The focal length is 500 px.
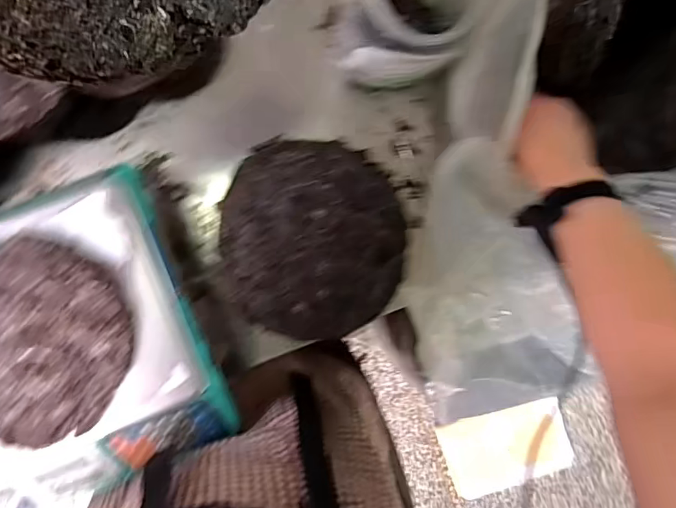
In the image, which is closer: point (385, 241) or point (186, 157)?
point (385, 241)

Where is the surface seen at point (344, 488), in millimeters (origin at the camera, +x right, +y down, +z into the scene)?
(6, 223, 488)

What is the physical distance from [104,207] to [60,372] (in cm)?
16.4

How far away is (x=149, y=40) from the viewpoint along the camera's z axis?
9.08 inches

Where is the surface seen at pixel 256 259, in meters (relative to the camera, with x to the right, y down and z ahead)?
(-0.083, 0.005, 0.508)

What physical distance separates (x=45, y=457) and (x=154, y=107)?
0.433m

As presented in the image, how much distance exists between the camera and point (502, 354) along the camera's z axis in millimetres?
744

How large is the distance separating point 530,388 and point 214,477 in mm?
500

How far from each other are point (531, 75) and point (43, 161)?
592mm

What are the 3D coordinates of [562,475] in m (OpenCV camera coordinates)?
(0.609, 0.603, 1.423)

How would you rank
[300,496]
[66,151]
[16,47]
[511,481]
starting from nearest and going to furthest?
[16,47] < [300,496] < [66,151] < [511,481]

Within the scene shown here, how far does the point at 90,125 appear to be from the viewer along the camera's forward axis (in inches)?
24.98

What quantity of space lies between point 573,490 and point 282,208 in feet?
4.434

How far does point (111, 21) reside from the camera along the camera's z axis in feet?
0.719

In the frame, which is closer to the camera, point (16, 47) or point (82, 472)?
point (16, 47)

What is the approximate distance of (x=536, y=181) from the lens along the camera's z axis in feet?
1.753

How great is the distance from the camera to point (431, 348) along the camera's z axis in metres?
0.721

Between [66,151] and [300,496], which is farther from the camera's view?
[66,151]

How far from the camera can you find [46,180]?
64.1 cm

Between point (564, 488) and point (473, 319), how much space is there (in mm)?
994

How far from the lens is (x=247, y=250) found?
50.6cm

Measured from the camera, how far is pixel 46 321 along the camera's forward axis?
464 mm

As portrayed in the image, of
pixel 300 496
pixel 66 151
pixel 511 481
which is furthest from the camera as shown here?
pixel 511 481
